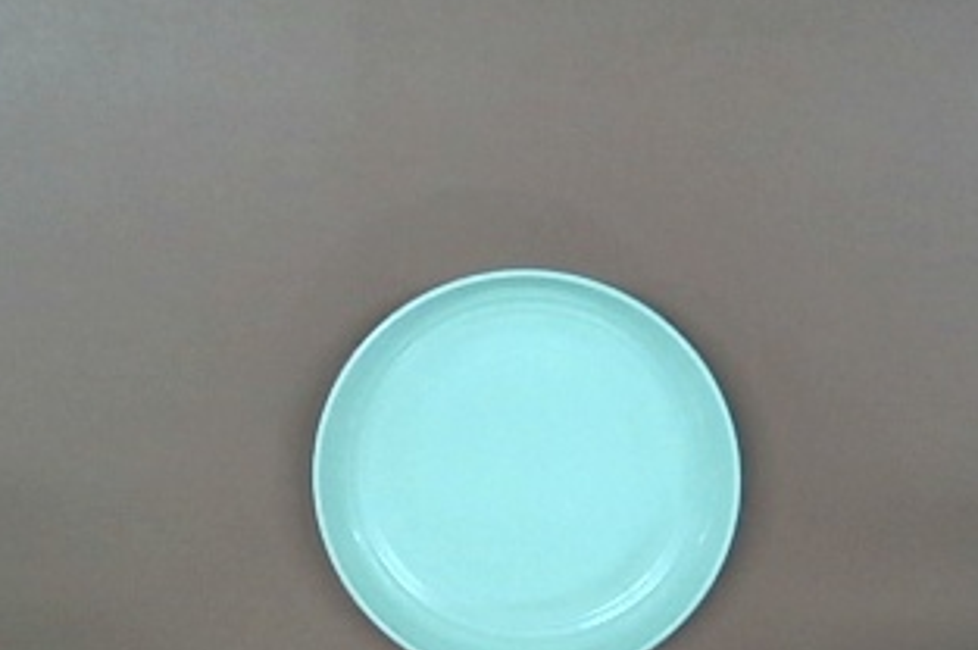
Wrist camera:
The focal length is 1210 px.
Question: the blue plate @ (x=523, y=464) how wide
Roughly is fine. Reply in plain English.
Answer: Width-wise, the blue plate @ (x=523, y=464) comes in at 20 centimetres.

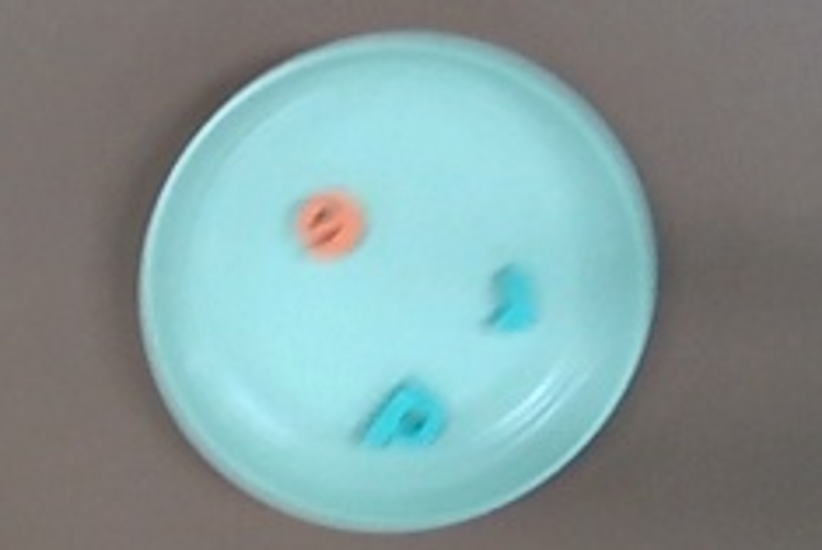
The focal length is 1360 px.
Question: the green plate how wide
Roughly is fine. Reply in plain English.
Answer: Width-wise, the green plate comes in at 20 centimetres.

